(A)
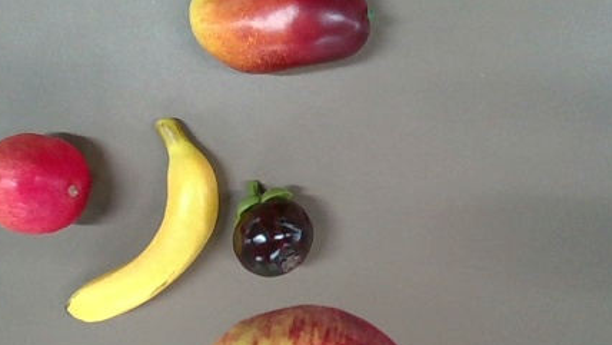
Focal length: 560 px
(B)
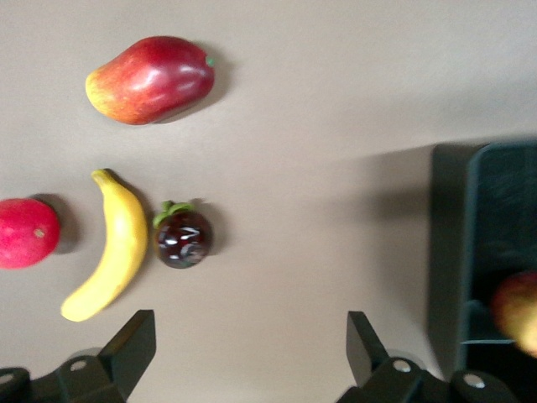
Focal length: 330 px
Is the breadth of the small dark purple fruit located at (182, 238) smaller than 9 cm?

yep

